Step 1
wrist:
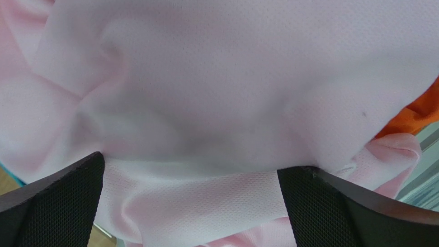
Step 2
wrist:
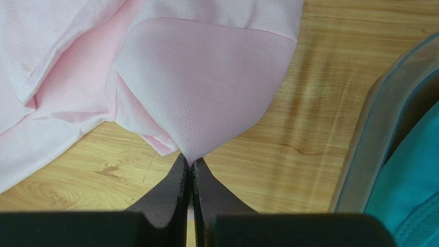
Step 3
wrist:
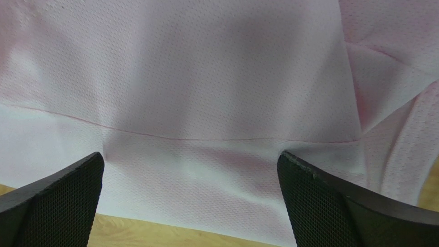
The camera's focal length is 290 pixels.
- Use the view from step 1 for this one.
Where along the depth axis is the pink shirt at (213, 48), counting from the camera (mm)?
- That's 107 millimetres.
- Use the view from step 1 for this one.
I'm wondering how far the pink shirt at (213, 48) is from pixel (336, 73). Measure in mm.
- It's about 47 millimetres.
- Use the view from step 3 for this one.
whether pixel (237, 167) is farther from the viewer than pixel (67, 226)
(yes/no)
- Yes.
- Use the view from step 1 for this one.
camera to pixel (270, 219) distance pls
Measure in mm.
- That's 189 millimetres.
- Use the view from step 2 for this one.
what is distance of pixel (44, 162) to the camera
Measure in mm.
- I'd estimate 252 millimetres.
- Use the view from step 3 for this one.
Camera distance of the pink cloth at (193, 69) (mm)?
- Roughly 139 millimetres from the viewpoint.
